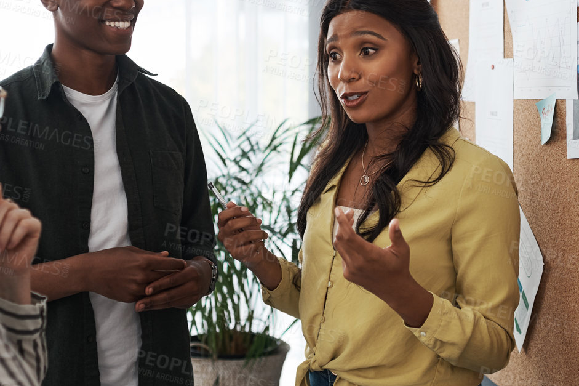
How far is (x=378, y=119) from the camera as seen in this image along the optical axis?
138 centimetres

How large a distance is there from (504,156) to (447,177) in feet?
1.91

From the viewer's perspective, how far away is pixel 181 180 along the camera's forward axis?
5.05 feet

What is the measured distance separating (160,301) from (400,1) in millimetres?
709

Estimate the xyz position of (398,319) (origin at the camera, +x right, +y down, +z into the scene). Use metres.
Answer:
(0.18, 0.21, 1.27)

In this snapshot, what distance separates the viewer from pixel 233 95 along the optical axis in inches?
143

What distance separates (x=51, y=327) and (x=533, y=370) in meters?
1.05

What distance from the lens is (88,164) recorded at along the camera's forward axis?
4.59ft

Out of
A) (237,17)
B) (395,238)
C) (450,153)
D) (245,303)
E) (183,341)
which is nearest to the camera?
(395,238)

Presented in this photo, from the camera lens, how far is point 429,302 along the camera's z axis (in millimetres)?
1143

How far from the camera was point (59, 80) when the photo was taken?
4.73 ft

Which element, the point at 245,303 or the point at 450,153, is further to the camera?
the point at 245,303

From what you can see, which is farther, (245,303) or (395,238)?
(245,303)

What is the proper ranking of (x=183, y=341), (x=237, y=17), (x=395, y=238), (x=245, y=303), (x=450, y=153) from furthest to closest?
(x=237, y=17), (x=245, y=303), (x=183, y=341), (x=450, y=153), (x=395, y=238)

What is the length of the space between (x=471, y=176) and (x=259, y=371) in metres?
1.69

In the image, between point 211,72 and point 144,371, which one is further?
point 211,72

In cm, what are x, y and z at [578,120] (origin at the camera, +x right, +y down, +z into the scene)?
(55, -14, 141)

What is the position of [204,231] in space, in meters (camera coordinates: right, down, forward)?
(-0.19, 0.08, 1.60)

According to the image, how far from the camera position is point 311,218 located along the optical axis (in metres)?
1.46

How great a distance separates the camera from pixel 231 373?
8.89ft

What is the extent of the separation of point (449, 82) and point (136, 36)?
268 centimetres

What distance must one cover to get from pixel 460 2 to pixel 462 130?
0.36 metres

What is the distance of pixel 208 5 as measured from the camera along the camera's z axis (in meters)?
3.59
